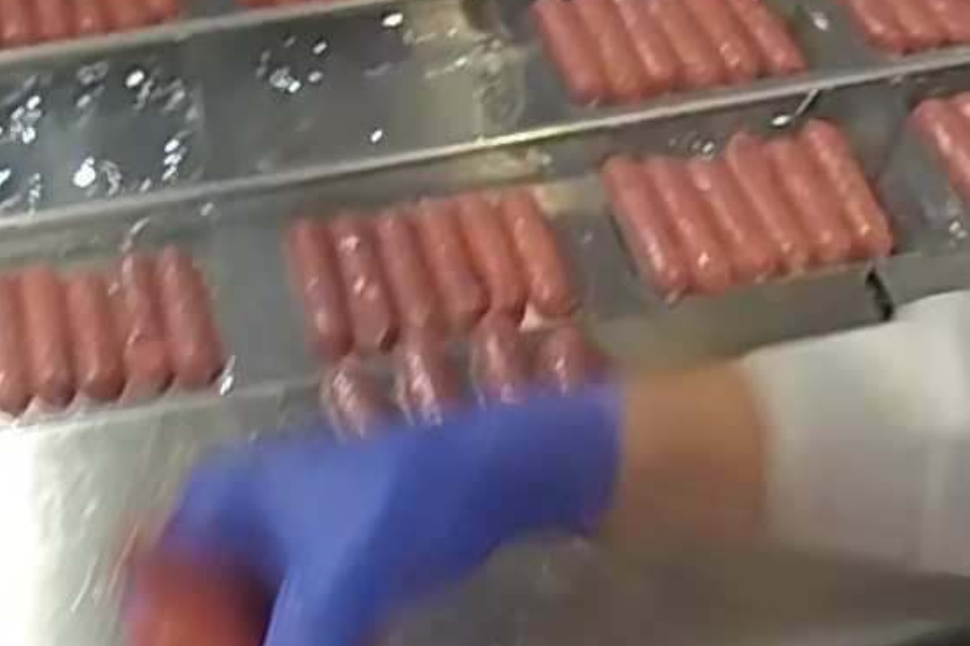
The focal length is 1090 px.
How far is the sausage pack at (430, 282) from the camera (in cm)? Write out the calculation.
Opposite edges: (299, 292), (559, 248)
Real size ≈ 13.6 cm
Size in the image = √((559 - 299)² + (292 - 248)²) = 264 px
Distance = focal length · real size / size in the image = 1090 · 13.6 / 264 = 56.2 cm
